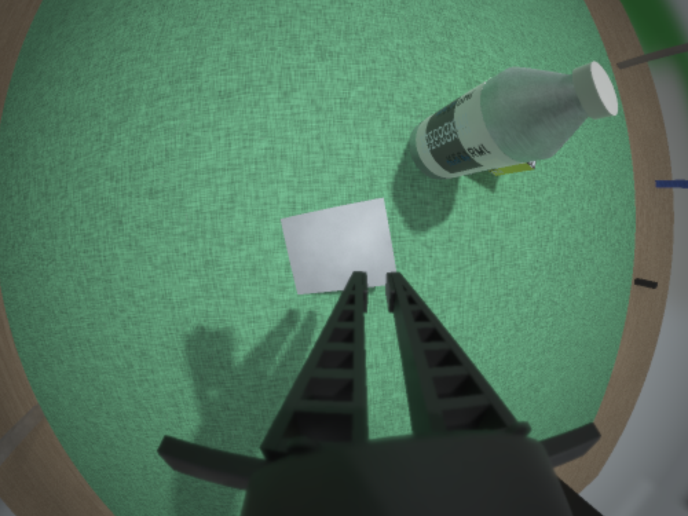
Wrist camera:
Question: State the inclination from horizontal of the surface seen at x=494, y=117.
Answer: 90°

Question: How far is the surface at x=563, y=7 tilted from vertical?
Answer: 90°

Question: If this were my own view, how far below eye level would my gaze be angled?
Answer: 76°

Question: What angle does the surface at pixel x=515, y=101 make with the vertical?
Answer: 27°

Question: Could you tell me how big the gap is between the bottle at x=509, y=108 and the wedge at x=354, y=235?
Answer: 6.2 cm

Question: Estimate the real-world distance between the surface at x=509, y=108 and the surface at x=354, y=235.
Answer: 14.6 cm

